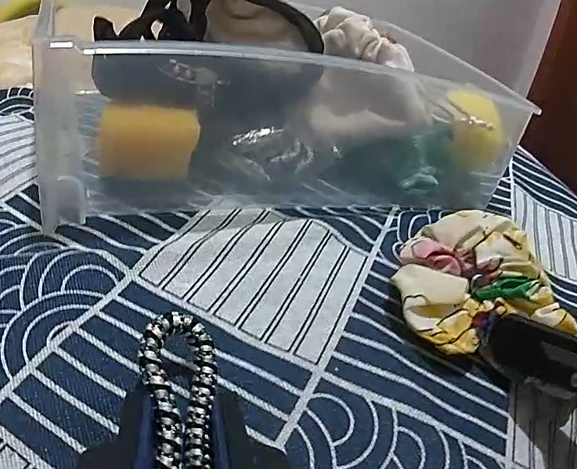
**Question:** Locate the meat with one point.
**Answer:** no meat visible

**Question:** Work out how far the yellow sponge at x=149, y=142 is from the camera's viewpoint.
**Answer:** 167mm

**Question:** is there a yellow floral scrunchie here
Return a boolean.
**Answer:** true

**Question:** What's the z-distance of pixel x=398, y=323 from the camera?
**Answer:** 177mm

